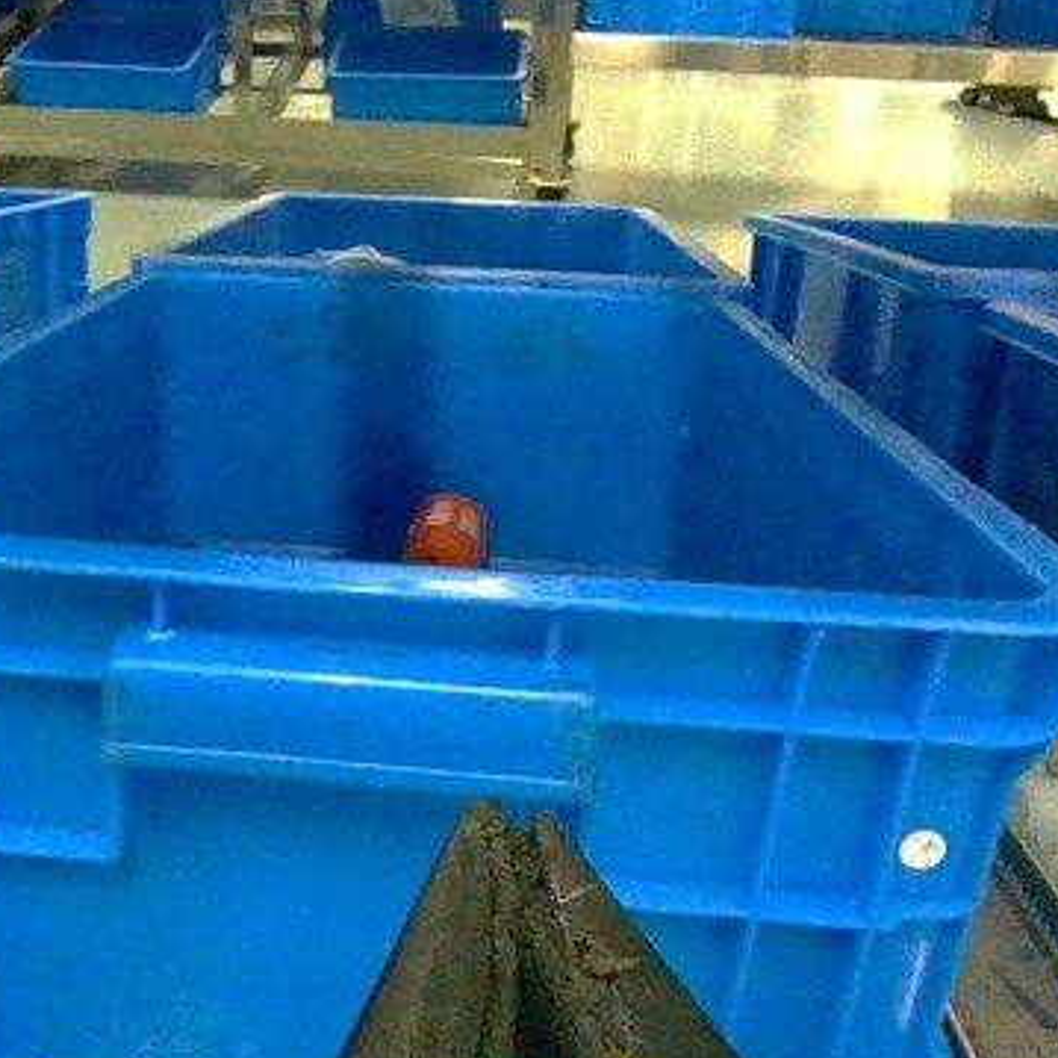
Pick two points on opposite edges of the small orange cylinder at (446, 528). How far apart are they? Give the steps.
Real span ≈ 4.0 cm
Edges: (410, 526), (483, 532)
Apparent span = √((483 − 410)² + (532 − 526)²) = 73 px
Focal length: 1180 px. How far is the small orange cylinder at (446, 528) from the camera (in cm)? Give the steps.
Distance from the camera = focal length × real span / apparent span = 1180 × 4.0 / 73 = 64.7 cm
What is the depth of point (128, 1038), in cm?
31.9
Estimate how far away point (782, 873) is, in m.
0.275
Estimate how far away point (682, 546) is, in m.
0.647
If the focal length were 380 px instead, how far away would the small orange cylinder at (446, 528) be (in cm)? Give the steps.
Distance from the camera = focal length × real span / apparent span = 380 × 4.0 / 73 = 20.8 cm
